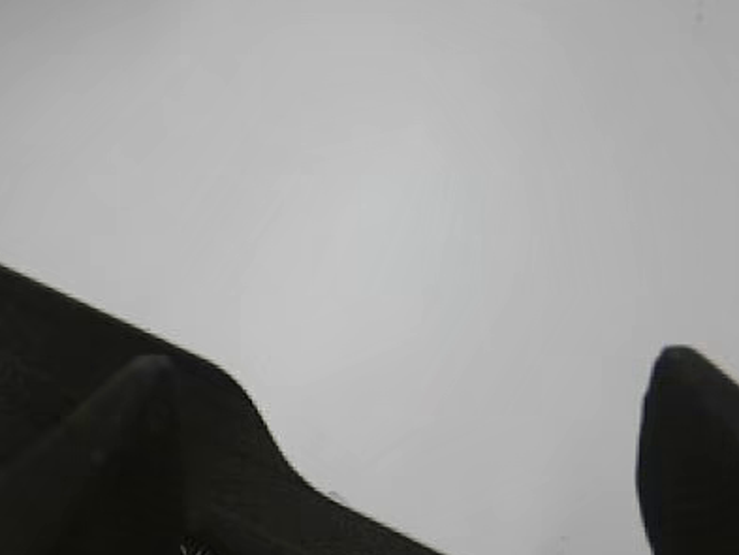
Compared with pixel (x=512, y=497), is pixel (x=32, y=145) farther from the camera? yes
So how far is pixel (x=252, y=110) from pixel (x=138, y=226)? around 0.063 m
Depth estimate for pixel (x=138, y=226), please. around 0.353 m
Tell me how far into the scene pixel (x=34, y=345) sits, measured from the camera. around 1.038 m
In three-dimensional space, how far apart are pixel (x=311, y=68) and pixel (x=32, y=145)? around 0.112 m
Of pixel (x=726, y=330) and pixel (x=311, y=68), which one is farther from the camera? pixel (x=311, y=68)
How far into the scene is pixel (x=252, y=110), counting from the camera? around 0.365 m
